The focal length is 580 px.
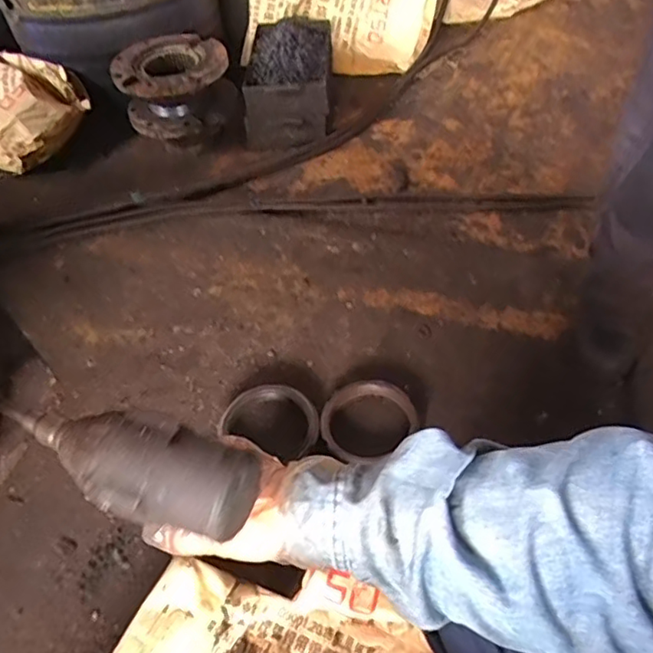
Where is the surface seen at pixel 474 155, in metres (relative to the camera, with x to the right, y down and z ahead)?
(0.372, -0.428, 1.458)

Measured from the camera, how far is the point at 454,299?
110.9 cm

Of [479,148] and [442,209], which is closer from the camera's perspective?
[442,209]

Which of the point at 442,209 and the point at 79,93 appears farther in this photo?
the point at 79,93

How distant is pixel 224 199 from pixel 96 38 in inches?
22.43

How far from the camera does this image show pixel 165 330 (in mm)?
1103

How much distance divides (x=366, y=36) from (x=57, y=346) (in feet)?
4.330

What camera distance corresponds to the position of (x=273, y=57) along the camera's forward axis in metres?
1.442

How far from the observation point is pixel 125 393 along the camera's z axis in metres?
1.026

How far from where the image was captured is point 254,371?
102.5 centimetres

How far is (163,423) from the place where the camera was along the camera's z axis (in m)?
0.351

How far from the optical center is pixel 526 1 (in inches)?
84.09

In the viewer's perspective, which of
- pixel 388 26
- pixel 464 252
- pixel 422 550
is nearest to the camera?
pixel 422 550

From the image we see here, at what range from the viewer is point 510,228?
126.0cm

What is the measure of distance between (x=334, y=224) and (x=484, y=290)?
363 mm

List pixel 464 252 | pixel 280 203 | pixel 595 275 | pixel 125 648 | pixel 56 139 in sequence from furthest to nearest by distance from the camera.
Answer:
pixel 56 139
pixel 280 203
pixel 464 252
pixel 595 275
pixel 125 648

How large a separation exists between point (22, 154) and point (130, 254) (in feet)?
1.659

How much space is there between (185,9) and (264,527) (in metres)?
1.557

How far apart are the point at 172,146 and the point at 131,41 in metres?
0.287

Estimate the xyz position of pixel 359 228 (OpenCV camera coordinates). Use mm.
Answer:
(73, -216, 1273)

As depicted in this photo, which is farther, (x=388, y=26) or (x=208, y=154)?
(x=388, y=26)

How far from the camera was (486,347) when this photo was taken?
1015 mm

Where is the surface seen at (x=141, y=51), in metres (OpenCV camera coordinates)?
(-0.465, -0.690, 1.458)
